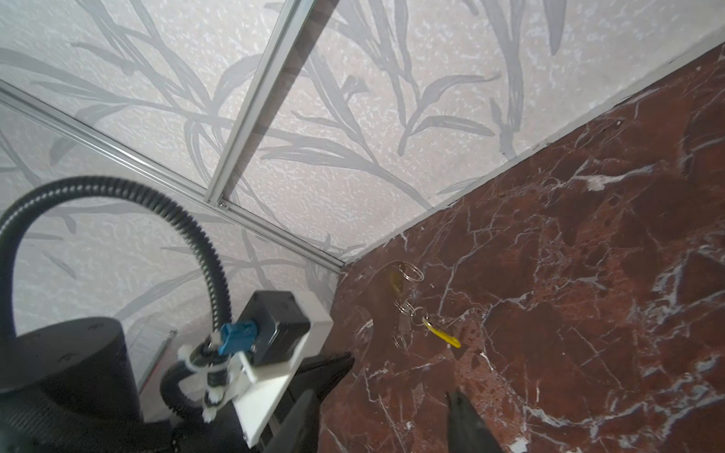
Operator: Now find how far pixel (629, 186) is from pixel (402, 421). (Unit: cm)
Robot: 41.4
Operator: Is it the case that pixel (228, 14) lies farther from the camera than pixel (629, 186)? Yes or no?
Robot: yes
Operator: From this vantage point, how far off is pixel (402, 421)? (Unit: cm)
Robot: 45.9
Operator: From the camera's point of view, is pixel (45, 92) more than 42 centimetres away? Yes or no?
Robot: yes
